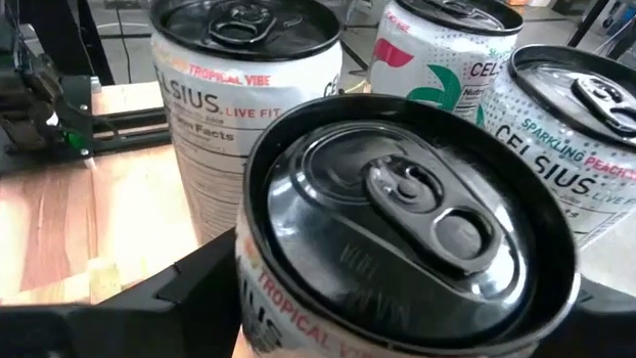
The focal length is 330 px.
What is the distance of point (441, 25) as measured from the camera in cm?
12.0

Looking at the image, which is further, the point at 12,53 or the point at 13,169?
the point at 13,169

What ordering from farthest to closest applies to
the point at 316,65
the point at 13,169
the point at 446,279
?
the point at 13,169
the point at 316,65
the point at 446,279

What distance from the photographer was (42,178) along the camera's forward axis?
441 millimetres

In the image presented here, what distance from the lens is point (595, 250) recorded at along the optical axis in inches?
63.42

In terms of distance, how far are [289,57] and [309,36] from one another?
1.4 centimetres

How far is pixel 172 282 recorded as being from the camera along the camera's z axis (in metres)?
0.066

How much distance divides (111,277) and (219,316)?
0.158m

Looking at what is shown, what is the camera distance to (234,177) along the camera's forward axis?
0.348 ft

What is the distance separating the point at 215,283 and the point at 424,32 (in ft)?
0.366

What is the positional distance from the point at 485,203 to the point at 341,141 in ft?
0.110

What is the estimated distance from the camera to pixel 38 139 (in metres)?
0.433

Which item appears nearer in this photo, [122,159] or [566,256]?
[566,256]

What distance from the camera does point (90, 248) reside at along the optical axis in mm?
384

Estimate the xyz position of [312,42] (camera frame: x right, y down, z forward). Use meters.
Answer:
(-0.002, -0.038, 0.091)

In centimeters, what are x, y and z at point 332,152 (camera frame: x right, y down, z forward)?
(0.3, -0.6, 7.2)

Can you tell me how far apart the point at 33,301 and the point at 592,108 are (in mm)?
262

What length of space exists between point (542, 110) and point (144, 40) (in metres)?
2.820

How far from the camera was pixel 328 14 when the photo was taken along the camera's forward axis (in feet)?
0.344

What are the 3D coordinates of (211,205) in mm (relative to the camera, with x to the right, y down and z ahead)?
(-38, 9, 120)

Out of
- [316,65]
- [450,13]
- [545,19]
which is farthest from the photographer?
[545,19]

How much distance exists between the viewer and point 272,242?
61 mm

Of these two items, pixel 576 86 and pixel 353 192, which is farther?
pixel 576 86
